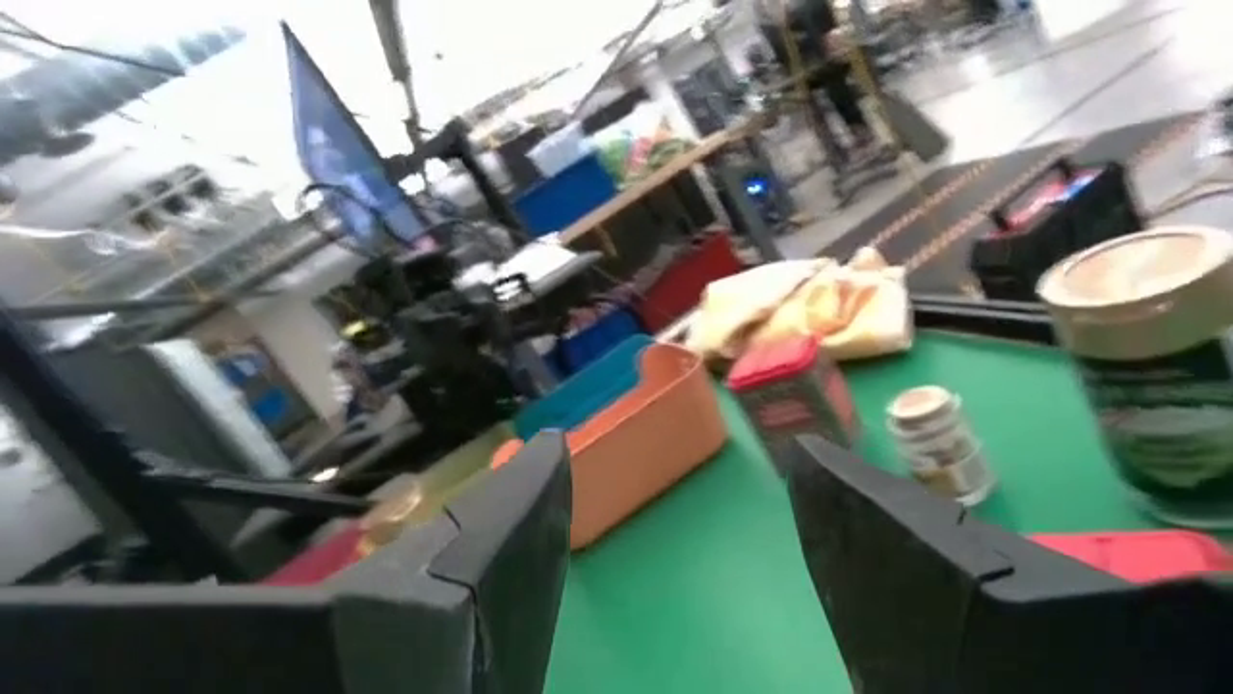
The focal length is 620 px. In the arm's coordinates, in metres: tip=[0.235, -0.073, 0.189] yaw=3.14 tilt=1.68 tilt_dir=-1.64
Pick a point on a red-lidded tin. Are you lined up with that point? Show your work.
Red-lidded tin: at (785, 382)
Where the gripper would land, going straight down: below the image
Error right in the image ≈ 0.045 m
Error up in the image ≈ 0.295 m
Image right, in the arm's axes = (cos(yaw), sin(yaw)) = (cos(3.14), sin(3.14)) = (-1.000, 0.002)
Image up, in the arm's axes = (-sin(yaw), cos(yaw)) = (-0.002, -1.000)
Move = error right × image right + error up × image up = 0.045 × (-1.000, 0.002) + 0.295 × (-0.002, -1.000) = (-0.046, -0.295) m
New position = tip + move = (0.235, -0.073) + (-0.046, -0.295) = (0.189, -0.368) m
Distance to move = √((-0.046)² + (-0.295)²) = 0.299 m
Lined up (within 0.02 m)? 0.299 ≥ 0.02, so no
